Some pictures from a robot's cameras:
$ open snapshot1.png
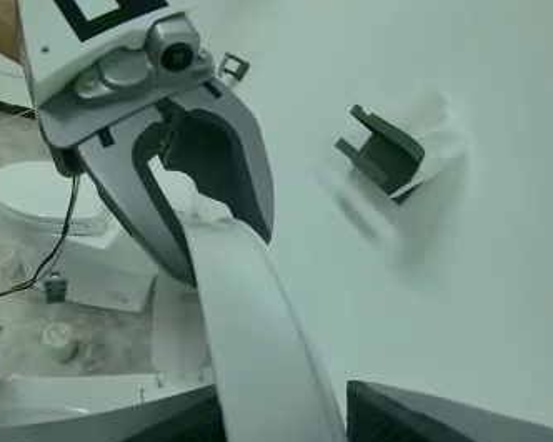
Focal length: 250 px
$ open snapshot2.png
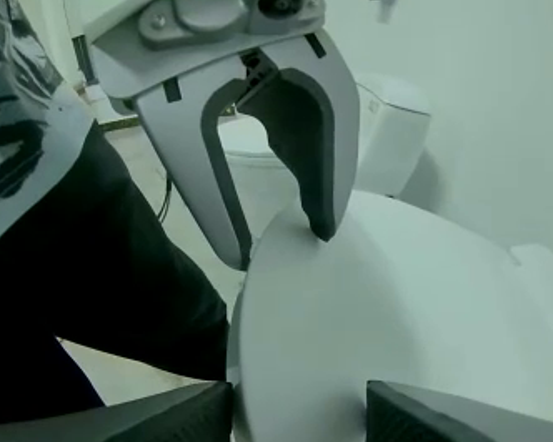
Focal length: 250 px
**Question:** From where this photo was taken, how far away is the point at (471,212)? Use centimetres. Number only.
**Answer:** 69.0

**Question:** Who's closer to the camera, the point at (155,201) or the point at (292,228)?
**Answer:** point at (292,228)

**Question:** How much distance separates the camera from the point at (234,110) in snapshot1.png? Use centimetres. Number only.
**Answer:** 16.5

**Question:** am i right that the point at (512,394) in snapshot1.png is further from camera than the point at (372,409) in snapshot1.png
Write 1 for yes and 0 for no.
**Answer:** 1

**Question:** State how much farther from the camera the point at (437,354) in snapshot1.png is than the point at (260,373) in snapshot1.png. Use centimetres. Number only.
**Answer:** 23.7

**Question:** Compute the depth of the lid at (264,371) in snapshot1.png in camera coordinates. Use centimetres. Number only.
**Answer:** 7.2

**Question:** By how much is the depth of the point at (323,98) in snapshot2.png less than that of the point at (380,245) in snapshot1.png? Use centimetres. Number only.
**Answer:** 31.5

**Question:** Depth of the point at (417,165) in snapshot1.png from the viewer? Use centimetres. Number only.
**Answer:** 38.0

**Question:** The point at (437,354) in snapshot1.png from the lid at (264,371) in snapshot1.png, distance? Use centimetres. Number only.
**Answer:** 37.9

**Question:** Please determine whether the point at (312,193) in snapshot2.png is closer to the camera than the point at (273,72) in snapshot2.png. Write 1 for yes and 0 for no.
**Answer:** 0

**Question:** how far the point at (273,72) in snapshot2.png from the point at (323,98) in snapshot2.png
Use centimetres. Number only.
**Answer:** 2.9

